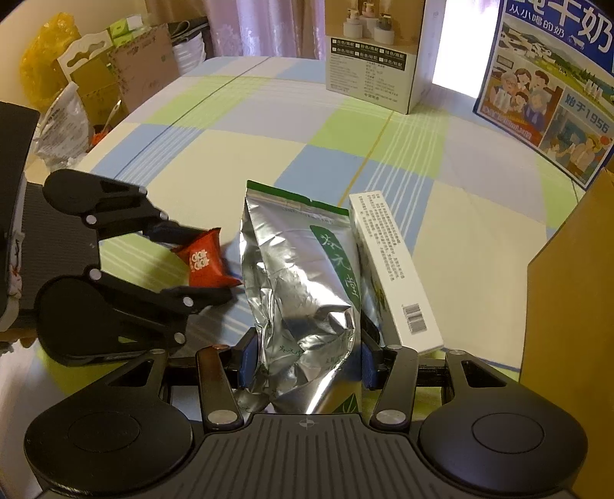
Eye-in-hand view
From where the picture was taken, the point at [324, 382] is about 101mm away.
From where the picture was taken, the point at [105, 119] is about 796mm away.
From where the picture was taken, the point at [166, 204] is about 265mm away.
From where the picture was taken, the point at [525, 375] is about 153mm away.
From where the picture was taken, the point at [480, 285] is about 203mm away.
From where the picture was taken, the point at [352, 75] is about 323mm away.
